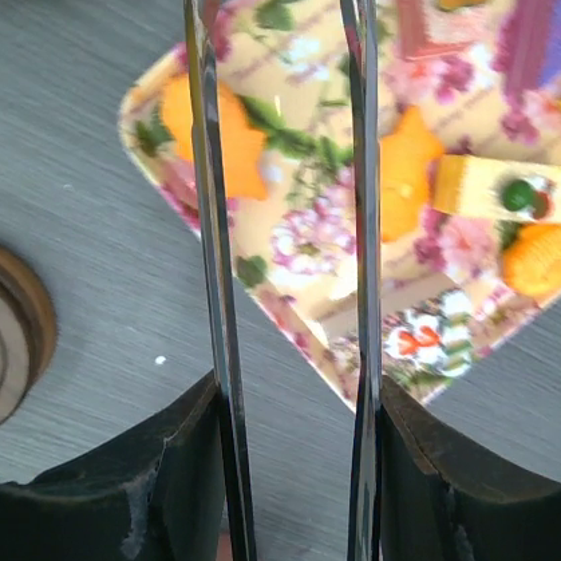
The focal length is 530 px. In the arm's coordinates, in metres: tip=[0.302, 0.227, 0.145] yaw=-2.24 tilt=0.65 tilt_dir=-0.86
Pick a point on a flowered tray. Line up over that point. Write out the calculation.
Flowered tray: pixel (279, 46)
Spot straight below the gripper: (270, 300)
Error right in the picture ≈ 0.005 m
Error up in the picture ≈ 0.118 m
Picture right, in the arm's axes = (cos(yaw), sin(yaw)) = (cos(-2.24), sin(-2.24)) = (-0.620, -0.784)
Picture up, in the arm's axes = (-sin(yaw), cos(yaw)) = (0.784, -0.620)
Move = error right · picture right + error up · picture up = 0.005 · (-0.620, -0.784) + 0.118 · (0.784, -0.620) = (0.089, -0.077) m
Target = tip + move = (0.302, 0.227) + (0.089, -0.077) = (0.391, 0.150) m
Length of the move = √(0.089² + (-0.077)²) = 0.118 m
Lined up already (within 0.02 m)? 0.118 ≥ 0.02, so no
